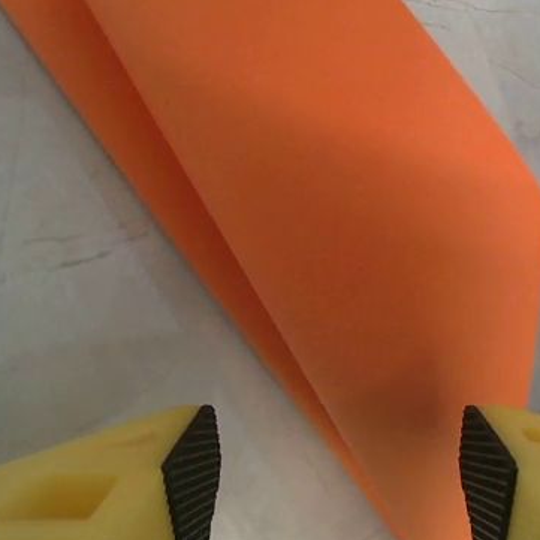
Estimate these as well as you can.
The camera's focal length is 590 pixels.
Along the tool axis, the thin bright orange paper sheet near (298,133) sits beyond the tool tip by 0.048 metres.
